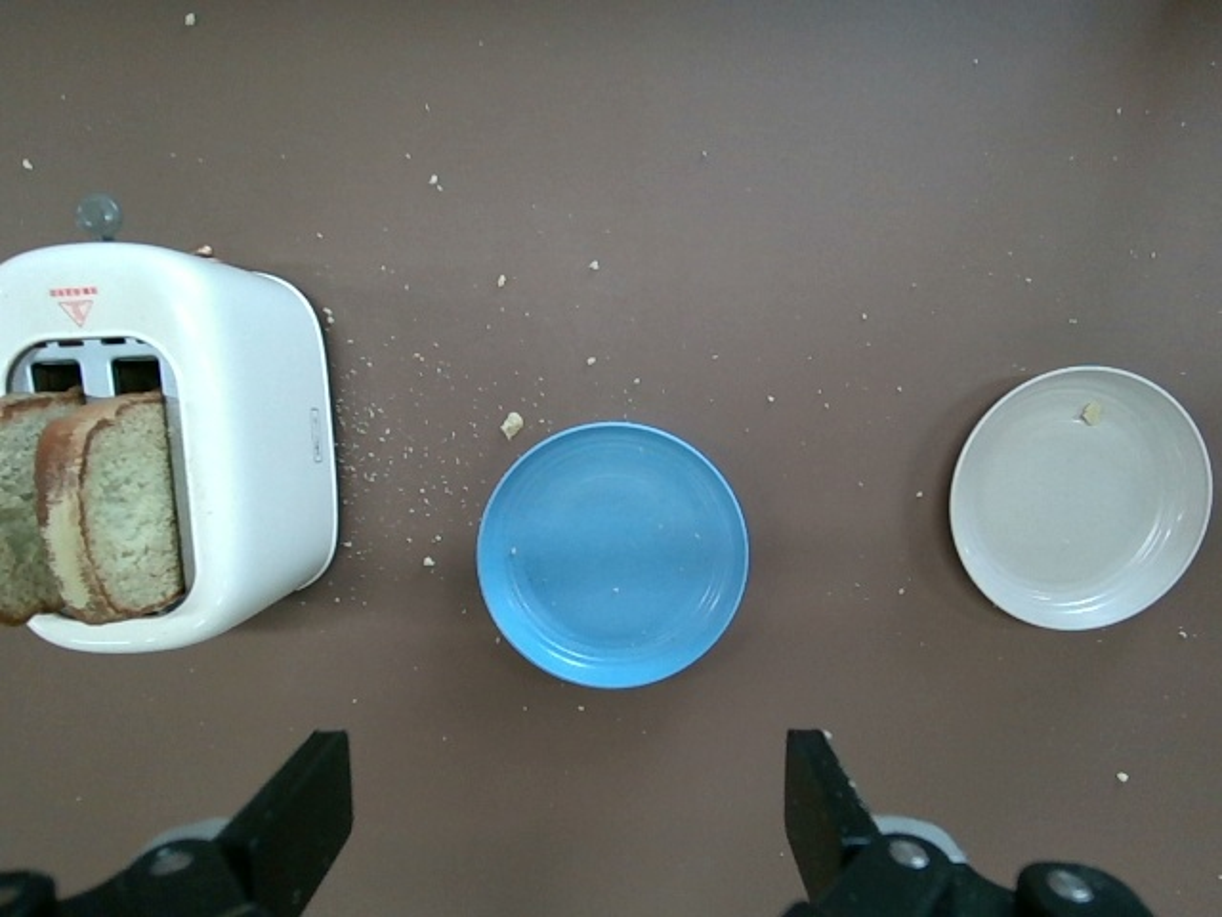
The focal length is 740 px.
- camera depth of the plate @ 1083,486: 55 centimeters
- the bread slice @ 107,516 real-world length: 10 centimeters
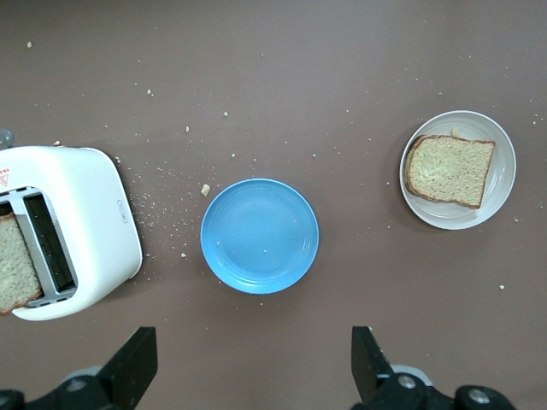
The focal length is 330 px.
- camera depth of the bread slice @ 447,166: 55 centimeters
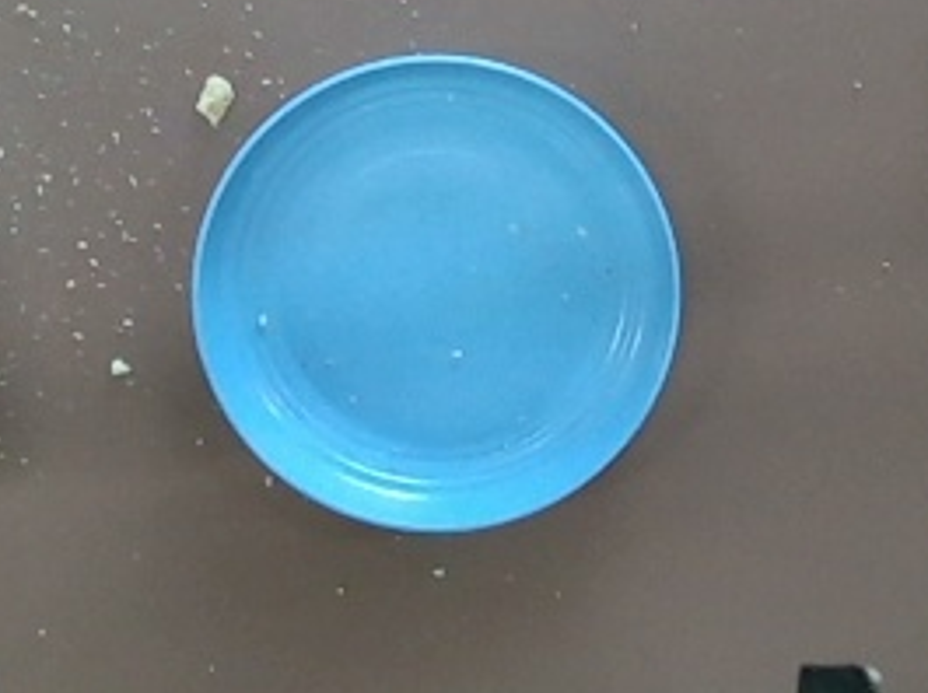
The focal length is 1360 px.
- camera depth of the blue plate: 57 centimeters
